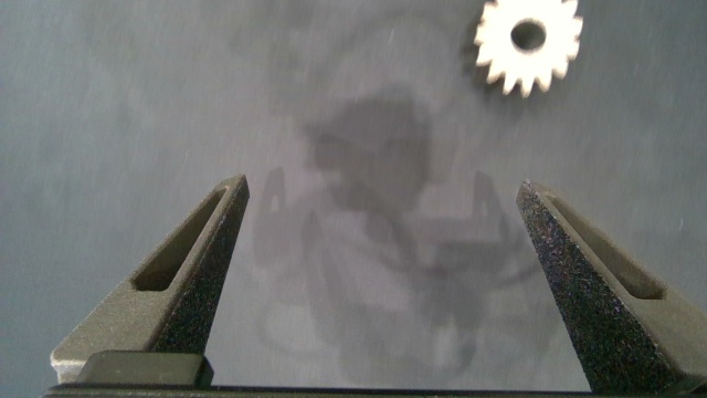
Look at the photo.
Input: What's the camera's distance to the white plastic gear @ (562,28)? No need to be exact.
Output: 14 cm
